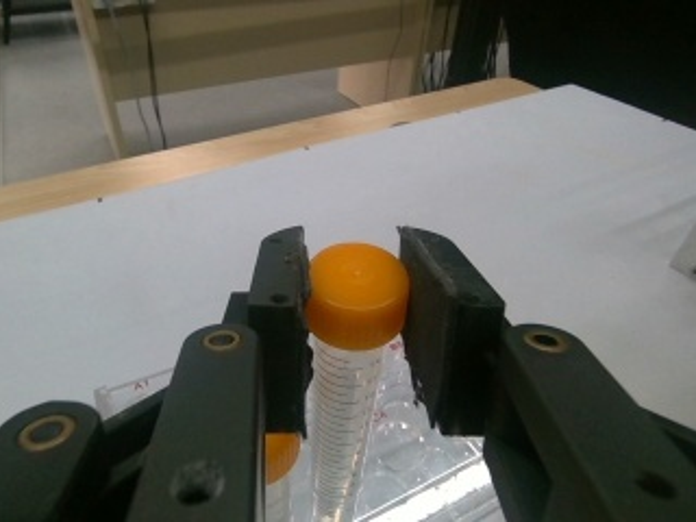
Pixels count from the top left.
Let me know the depth of the capped tube located at (349, 316). Answer in a sentence.
The capped tube located at (349, 316) sits 0.095 metres from the camera.
